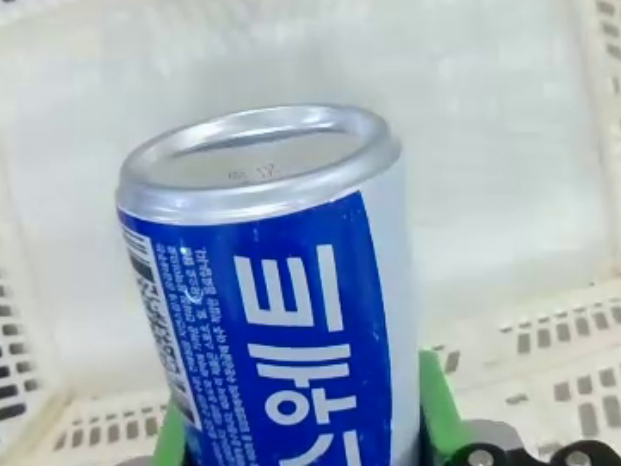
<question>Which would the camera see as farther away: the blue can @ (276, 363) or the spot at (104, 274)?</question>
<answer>the spot at (104, 274)</answer>
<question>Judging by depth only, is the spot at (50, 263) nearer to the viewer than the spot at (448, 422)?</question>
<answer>Nope.</answer>
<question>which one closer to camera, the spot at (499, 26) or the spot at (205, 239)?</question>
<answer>The spot at (205, 239) is the nearer one.</answer>
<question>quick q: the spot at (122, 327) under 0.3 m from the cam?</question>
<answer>Nope.</answer>
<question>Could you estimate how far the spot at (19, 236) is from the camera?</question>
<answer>That's 0.353 m.</answer>
